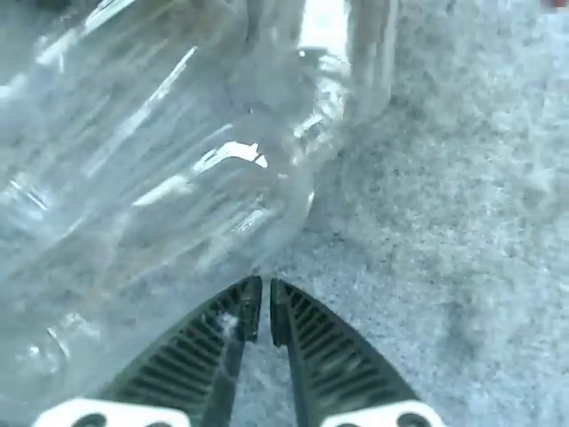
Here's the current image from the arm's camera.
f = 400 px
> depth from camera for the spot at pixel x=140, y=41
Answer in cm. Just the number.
14.2
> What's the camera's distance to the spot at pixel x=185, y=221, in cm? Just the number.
13.5
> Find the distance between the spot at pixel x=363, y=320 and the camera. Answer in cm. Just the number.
13.5
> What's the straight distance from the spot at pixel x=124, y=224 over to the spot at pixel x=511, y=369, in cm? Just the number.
13.8
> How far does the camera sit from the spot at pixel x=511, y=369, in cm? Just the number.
13.6
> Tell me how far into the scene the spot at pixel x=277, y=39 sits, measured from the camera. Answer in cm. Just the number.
14.3
